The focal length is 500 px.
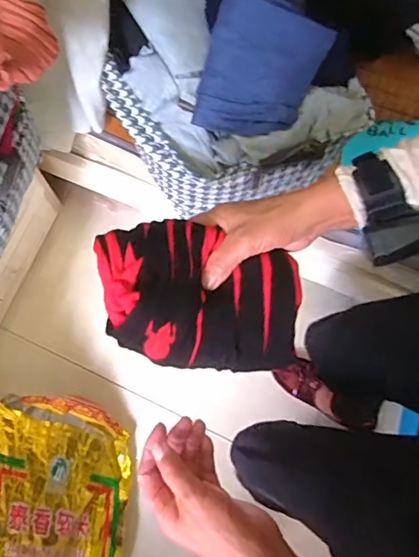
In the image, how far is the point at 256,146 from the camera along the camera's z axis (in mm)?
671

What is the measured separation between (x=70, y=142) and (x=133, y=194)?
25.7 cm

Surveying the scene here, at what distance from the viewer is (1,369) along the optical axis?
125.5cm

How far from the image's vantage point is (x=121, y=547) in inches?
47.00

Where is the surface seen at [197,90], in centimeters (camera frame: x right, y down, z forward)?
(-1.8, -26.9, 67.1)

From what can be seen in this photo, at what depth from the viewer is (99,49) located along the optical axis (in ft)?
2.277

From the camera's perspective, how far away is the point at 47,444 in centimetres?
109.4

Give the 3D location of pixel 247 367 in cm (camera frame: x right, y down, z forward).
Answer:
(3.3, 8.0, 53.6)

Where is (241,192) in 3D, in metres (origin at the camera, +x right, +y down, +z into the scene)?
(0.044, -0.139, 0.763)

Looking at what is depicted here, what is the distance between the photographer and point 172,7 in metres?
0.675

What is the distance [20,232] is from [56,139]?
1.123ft

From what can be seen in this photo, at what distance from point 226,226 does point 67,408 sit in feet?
2.624

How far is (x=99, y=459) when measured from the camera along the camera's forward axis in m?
1.211

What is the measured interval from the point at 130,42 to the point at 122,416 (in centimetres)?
91.4

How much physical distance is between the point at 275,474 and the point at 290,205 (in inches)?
16.94

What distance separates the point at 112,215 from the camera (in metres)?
1.348

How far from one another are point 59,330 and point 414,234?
105.3cm

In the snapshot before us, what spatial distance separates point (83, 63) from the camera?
70.8 cm
